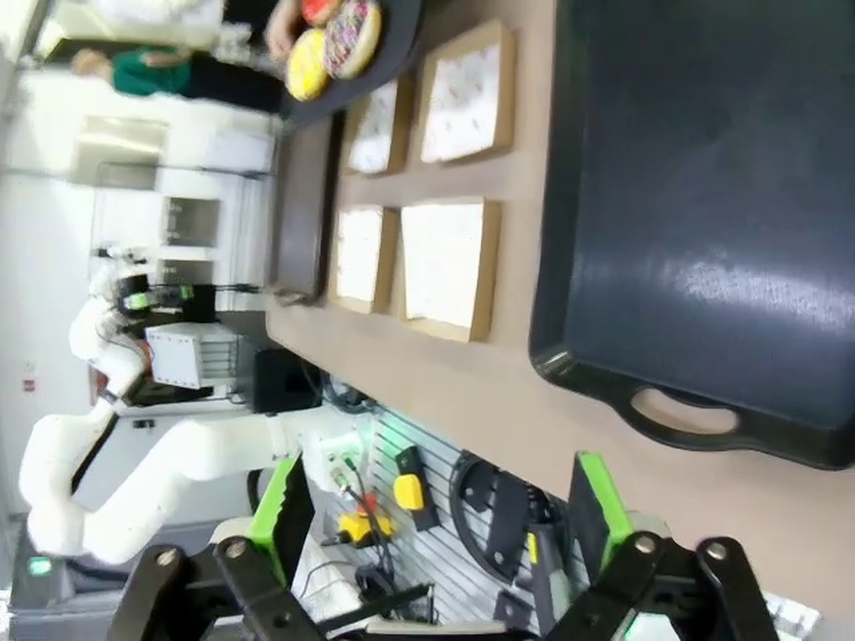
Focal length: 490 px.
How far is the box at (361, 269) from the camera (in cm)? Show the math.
Actual span ≈ 14.7 cm
Edge pixels: (357, 311), (369, 206)
Apparent span = √((369 − 357)² + (311 − 206)²) = 106 px
Depth = focal length × actual span ÷ apparent span = 490 × 14.7 ÷ 106 = 68.0 cm
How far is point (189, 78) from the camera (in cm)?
213.0
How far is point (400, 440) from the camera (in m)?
0.885
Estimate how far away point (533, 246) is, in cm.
44.2
